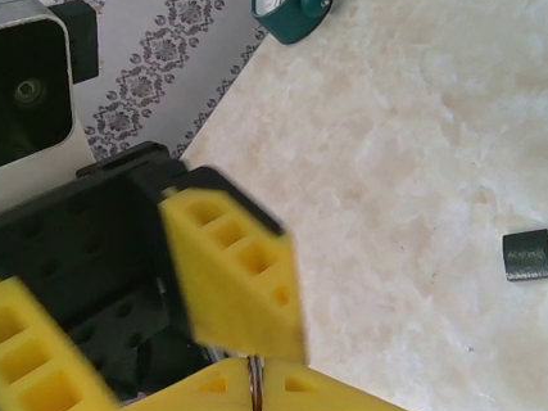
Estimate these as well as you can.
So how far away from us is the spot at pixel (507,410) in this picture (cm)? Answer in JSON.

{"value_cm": 32.9}

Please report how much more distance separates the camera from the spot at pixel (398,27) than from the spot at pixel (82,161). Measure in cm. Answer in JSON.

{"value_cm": 31.7}

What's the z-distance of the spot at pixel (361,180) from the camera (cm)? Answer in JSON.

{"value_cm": 46.5}

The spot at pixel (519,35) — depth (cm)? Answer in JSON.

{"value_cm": 40.3}

